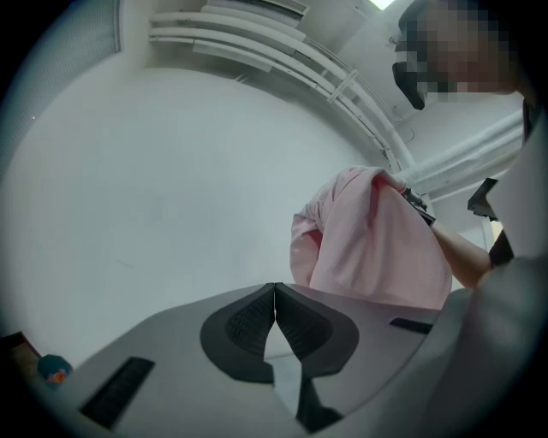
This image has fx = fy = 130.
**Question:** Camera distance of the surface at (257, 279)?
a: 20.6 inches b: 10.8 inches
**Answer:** a

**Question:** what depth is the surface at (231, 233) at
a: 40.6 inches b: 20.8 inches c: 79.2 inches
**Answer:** b

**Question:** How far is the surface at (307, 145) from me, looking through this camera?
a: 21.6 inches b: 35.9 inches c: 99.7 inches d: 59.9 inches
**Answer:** b

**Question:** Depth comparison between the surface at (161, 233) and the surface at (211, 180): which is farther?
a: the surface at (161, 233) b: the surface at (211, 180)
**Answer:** b

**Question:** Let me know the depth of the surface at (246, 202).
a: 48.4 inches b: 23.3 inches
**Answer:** b

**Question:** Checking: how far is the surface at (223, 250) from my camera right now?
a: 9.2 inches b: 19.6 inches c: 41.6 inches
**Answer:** b

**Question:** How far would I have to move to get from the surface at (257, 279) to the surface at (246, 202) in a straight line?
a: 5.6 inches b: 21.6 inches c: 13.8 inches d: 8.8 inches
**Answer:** c

